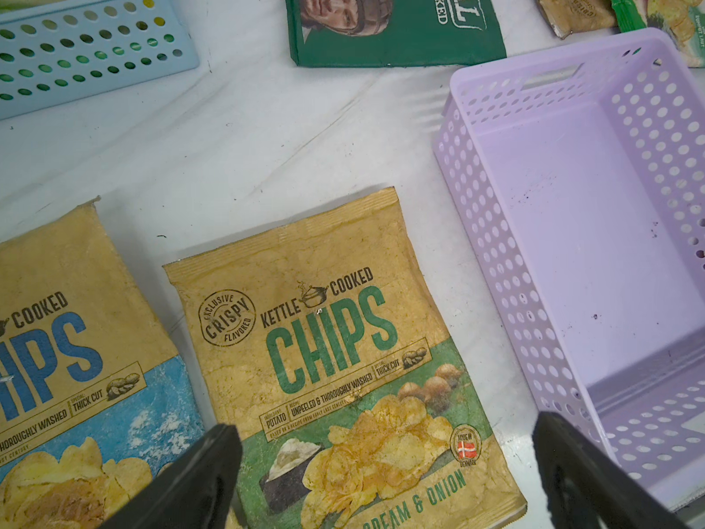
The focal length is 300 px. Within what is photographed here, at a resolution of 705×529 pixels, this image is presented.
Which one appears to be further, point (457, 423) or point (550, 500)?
point (457, 423)

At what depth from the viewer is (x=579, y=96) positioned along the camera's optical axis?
32.5cm

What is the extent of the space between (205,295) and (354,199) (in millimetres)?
157

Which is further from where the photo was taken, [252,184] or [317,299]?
[252,184]

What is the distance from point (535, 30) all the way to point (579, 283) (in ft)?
1.03

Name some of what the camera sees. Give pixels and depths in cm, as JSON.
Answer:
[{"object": "sour-cream tan bag", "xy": [343, 348], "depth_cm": 26.0}, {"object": "lilac basket", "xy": [505, 238], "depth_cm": 23.8}, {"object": "sea-salt tan bag", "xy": [46, 329], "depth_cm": 24.2}]

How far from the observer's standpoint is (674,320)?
0.30 metres

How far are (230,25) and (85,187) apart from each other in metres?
0.22

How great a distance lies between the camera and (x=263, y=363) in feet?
0.83

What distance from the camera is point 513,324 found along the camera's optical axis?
271 millimetres

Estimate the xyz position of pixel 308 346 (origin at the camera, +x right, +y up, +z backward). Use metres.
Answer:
(-0.038, -0.067, -0.259)

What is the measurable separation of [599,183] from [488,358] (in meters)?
0.24

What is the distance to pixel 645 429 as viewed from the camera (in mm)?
246

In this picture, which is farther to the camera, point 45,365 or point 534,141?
point 534,141

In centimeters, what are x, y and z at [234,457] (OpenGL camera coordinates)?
(-3.7, -5.7, -9.5)

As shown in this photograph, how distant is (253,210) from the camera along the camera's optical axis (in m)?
0.29

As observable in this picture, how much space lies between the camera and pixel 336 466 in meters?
0.24

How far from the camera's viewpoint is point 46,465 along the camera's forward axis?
0.745ft
